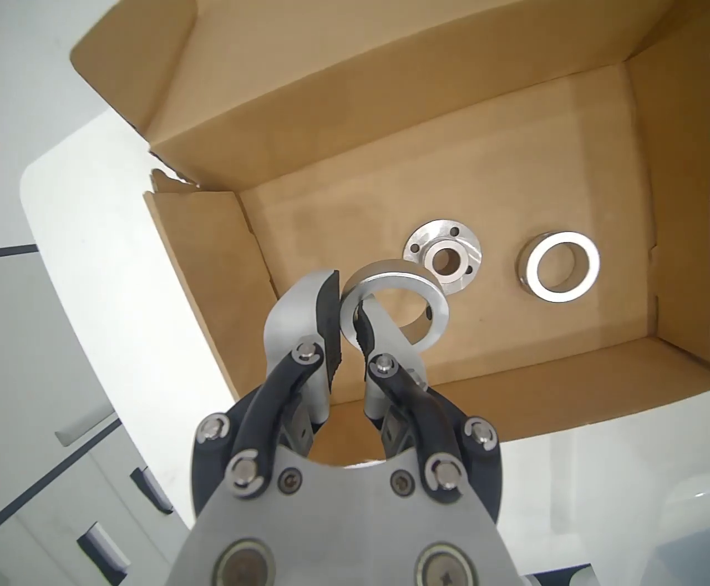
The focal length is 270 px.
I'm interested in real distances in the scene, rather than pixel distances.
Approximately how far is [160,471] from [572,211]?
0.504 m

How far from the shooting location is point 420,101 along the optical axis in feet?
0.531

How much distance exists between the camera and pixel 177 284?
0.252 meters

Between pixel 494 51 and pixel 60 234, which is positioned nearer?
pixel 494 51

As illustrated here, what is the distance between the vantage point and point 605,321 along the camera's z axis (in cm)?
19.5

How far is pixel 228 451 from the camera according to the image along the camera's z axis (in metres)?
0.066

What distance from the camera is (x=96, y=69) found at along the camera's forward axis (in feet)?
0.431

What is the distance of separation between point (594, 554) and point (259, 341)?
0.455 m

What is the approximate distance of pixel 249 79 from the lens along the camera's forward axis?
0.140 m

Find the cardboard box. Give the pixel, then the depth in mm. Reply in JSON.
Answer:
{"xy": [388, 139], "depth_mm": 187}

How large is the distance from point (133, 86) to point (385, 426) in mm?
232

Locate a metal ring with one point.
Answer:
(391,278)

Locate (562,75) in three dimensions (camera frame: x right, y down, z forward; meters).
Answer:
(0.143, -0.146, 0.158)

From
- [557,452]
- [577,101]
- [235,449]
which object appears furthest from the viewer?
[557,452]

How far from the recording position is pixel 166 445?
30.1 cm

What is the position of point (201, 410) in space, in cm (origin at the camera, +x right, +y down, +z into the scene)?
(-15.6, 12.4, 28.2)

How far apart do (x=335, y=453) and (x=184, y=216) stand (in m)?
0.197

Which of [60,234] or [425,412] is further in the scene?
[60,234]

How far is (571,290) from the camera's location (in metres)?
0.182
